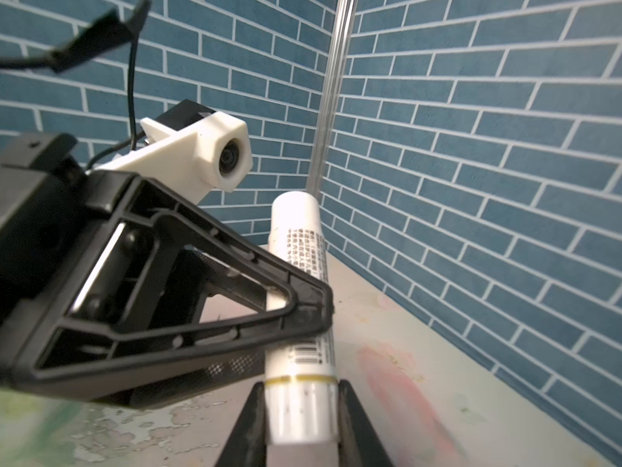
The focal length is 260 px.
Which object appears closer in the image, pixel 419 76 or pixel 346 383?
pixel 346 383

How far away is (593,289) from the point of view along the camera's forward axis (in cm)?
37.9

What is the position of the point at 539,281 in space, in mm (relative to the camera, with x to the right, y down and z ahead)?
(353, 70, 423)

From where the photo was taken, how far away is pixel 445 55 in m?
0.51

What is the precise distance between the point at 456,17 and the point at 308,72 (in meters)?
0.32

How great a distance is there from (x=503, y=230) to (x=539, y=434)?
27.8cm

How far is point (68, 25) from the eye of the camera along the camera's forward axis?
1.311 ft

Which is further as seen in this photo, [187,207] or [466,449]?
[466,449]

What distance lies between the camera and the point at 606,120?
14.35 inches

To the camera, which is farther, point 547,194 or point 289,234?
point 547,194

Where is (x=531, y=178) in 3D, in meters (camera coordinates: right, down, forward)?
(0.337, -0.079, 0.425)

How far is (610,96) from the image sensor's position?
362 mm

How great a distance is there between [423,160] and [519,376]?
1.306 ft

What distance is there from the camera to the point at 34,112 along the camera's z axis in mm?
406

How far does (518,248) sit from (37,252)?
0.56m

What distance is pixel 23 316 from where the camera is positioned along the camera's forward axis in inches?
2.44

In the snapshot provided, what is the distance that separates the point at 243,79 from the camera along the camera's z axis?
0.59 meters
